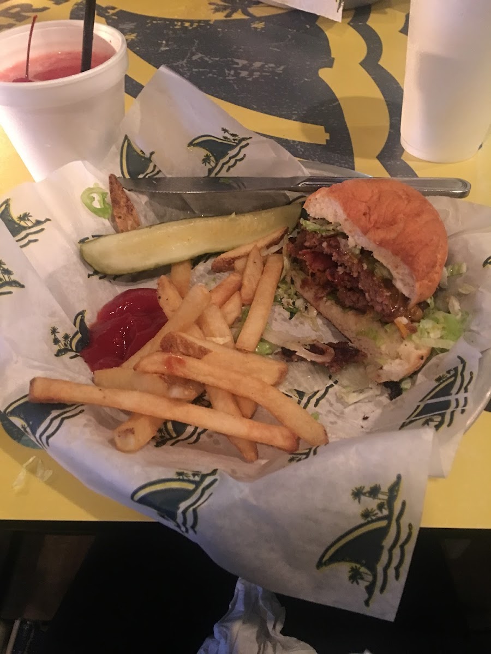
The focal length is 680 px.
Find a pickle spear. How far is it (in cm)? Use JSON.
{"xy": [182, 241], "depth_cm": 40.0}
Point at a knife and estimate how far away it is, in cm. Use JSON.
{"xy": [286, 183], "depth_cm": 40.6}
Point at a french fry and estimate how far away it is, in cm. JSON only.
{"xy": [160, 410], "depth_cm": 30.5}
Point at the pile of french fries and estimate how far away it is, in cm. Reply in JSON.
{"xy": [204, 363], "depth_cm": 31.8}
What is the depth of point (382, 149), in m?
0.473
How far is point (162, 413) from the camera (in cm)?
30.4
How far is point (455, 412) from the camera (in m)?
0.301
